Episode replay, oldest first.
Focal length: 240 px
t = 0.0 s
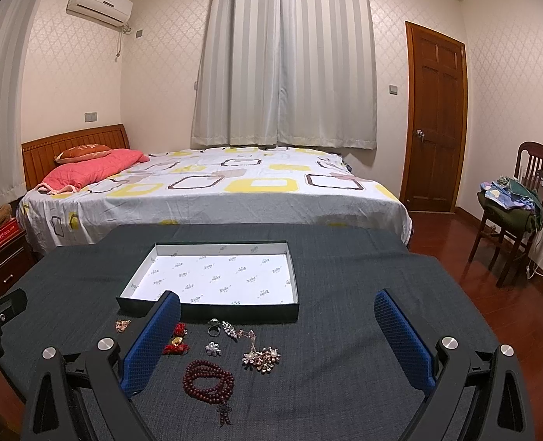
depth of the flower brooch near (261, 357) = 0.9 ft
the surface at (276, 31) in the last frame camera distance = 5.2 ft
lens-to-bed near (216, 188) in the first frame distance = 2.8 ft
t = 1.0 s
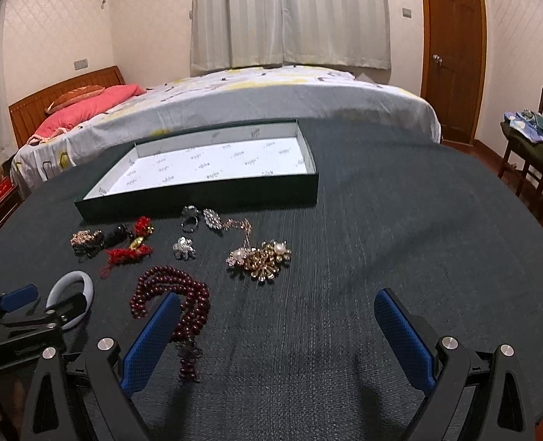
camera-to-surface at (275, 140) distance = 1.3 ft
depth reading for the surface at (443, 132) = 6.0 ft
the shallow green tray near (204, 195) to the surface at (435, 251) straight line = 0.8 ft
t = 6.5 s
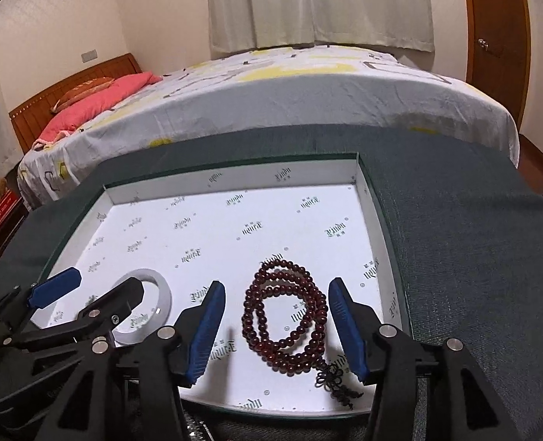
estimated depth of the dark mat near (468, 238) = 0.5 ft
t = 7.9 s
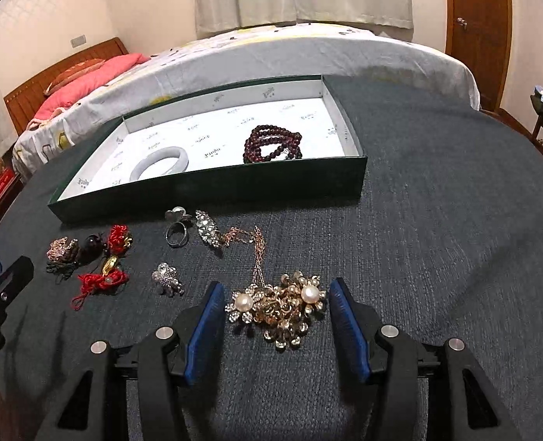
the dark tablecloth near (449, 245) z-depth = 0.4 ft
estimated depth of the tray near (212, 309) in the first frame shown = 1.1 ft
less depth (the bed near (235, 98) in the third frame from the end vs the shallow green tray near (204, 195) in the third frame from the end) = the shallow green tray
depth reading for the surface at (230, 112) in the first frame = 6.2 ft
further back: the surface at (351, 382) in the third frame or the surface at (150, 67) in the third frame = the surface at (150, 67) in the third frame
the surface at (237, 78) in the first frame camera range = 5.8 ft
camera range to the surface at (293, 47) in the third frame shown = 4.5 ft
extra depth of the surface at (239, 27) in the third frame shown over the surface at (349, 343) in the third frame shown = 4.0 ft
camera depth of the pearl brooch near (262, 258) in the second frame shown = 0.6 ft
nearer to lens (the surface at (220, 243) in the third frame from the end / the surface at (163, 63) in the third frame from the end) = the surface at (220, 243) in the third frame from the end
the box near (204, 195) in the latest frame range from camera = 0.6 ft
